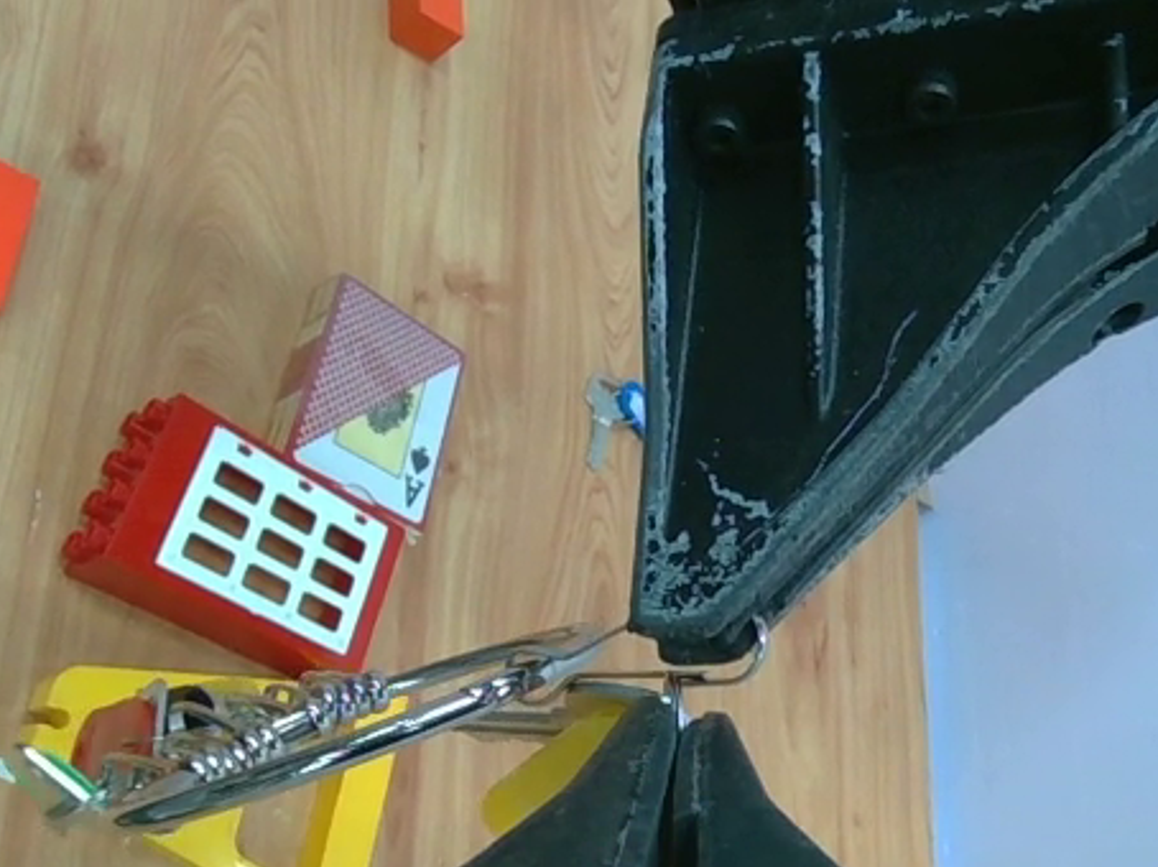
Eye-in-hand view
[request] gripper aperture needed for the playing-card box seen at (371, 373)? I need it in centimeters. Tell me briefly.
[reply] The span of the playing-card box seen at (371, 373) from edge to edge is 6.6cm.
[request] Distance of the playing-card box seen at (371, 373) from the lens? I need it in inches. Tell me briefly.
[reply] From the viewpoint of this photo, the playing-card box seen at (371, 373) is 17.3in away.
